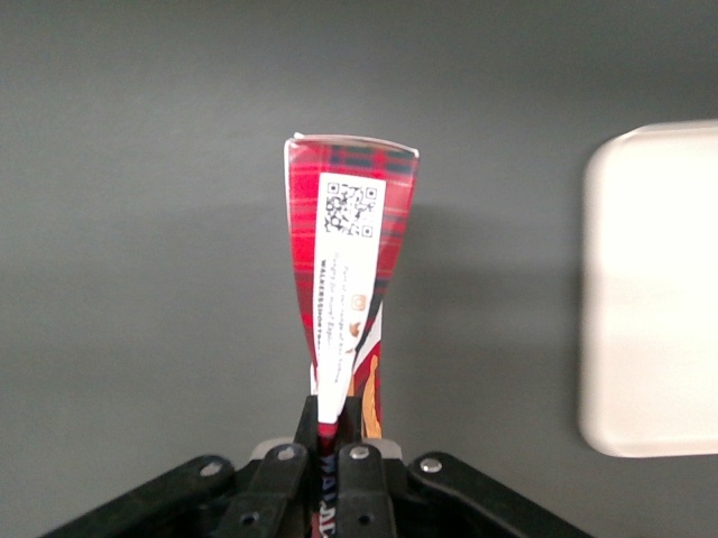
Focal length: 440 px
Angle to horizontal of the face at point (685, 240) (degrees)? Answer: ~1°
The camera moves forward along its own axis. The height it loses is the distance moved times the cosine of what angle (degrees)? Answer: ~9°
